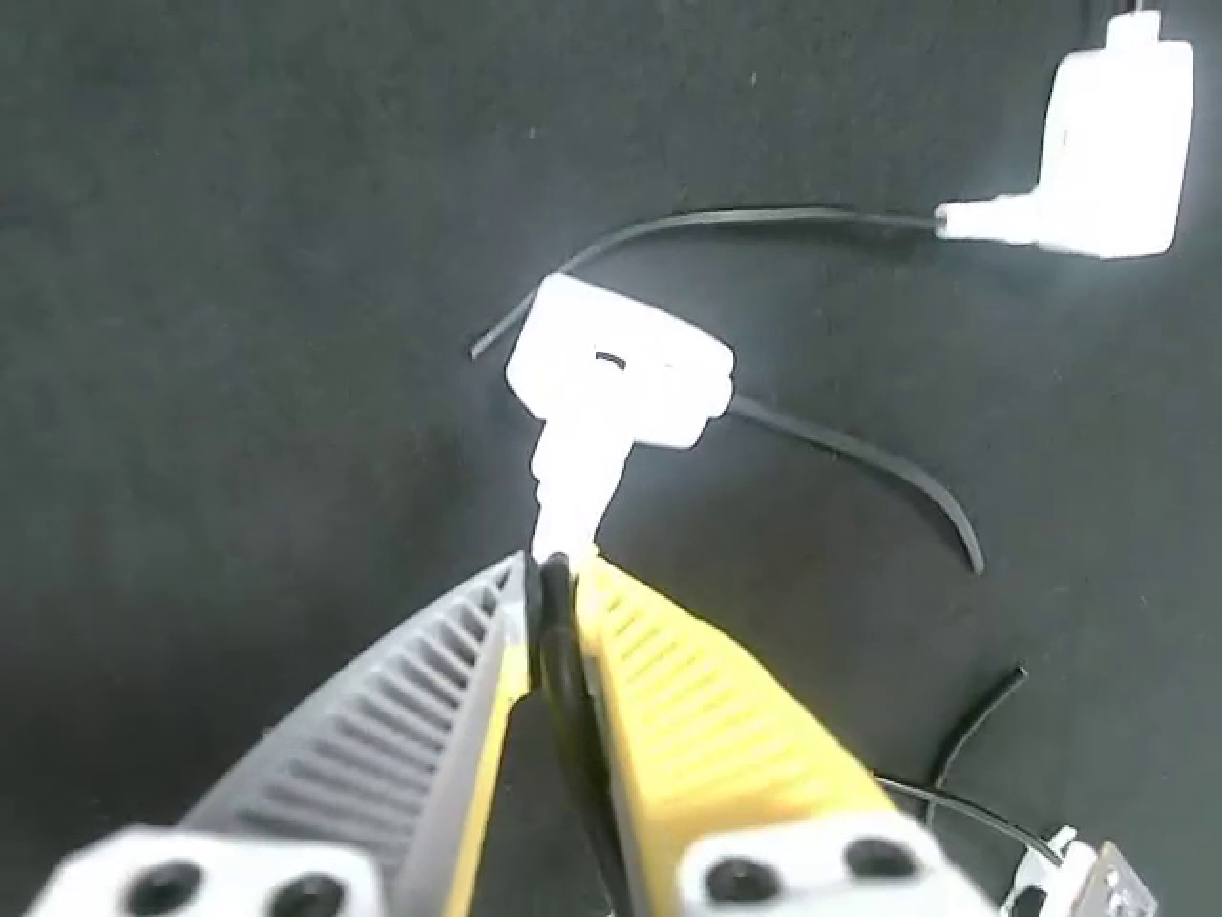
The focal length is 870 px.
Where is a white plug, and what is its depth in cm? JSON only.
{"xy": [1104, 199], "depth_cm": 22.4}
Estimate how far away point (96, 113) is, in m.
0.17
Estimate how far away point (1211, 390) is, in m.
0.30
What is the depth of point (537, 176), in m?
0.21
